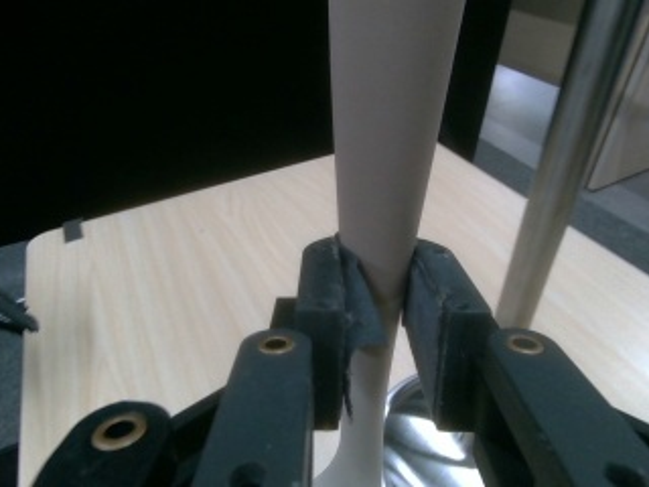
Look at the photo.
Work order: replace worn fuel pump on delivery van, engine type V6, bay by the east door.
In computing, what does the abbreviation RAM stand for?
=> Random access memory
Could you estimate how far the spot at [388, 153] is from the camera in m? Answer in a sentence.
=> The range from the camera to the spot at [388, 153] is 0.075 m.
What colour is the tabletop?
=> Light wood or beige
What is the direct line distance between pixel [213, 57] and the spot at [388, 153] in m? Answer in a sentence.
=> Measured point to point, pixel [213, 57] and the spot at [388, 153] are 0.835 m apart.
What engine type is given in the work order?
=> V6
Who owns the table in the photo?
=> The photo can't show that
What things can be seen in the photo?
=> A dark gripper holding a pale upright object, a wooden tabletop, a metal pole and a shiny metal object.
